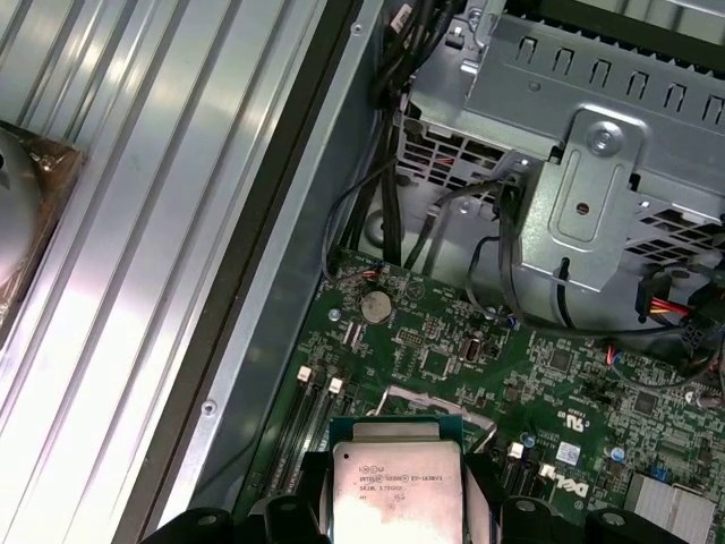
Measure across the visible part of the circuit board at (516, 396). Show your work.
True size ≈ 26.3 cm
Opposite edges: (283, 382), (699, 407)
Size in pixels = √((699 - 283)² + (407 - 382)²) = 417 px
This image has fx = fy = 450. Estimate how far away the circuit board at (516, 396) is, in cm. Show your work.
Distance = focal length · true size / size in pixels = 450 · 26.3 / 417 = 28.4 cm
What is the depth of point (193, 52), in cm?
32.9
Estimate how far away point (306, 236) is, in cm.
22.0
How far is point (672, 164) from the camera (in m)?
0.215
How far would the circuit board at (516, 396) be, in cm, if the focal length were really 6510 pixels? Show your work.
Distance = focal length · true size / size in pixels = 6510 · 26.3 / 417 = 410.6 cm
